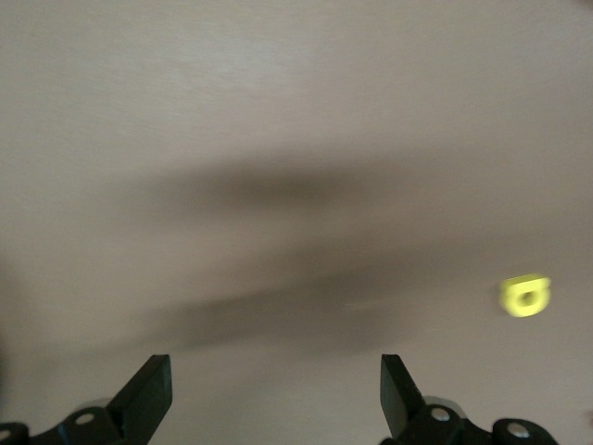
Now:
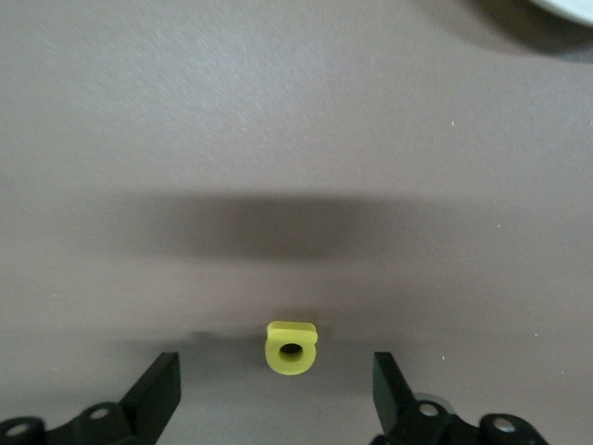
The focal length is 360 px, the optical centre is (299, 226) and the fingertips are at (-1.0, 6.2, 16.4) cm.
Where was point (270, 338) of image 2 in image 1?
[508, 291]
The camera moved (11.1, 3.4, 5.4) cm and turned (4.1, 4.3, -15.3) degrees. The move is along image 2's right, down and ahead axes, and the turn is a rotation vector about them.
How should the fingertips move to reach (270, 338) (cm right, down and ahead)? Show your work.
In image 1: (508, 291)
Lens distortion: small
Without the rotation = (508, 291) rotated by (-4.1, -4.3, 15.3) degrees = (450, 364)
Parallax in x = 450 − 270 = 180 px
Pixels from centre = 450 − 299 = 151 px
Depth = (focal length × move right − pixels from centre × move ahead) ÷ parallax = (360 × 11.1 − 151 × 5.4) ÷ 180 = (3996 − 815.4) ÷ 180 = 3180.6 ÷ 180 = 17.7 cm
Right of the camera = (x − centre x) × depth ÷ focal length = (270 − 299) × 17.7 ÷ 360 = -1.4 cm
Down from the camera = (y − centre y) × depth ÷ focal length = (338 − 226) × 17.7 ÷ 360 = 5.5 cm
Offset = (right, down, depth) − fingertips = (-1.4, 5.5, 17.7) − (-1.0, 6.2, 16.4) = (-0.4, -0.7, 1.3) cm
Between the fingers? maybe
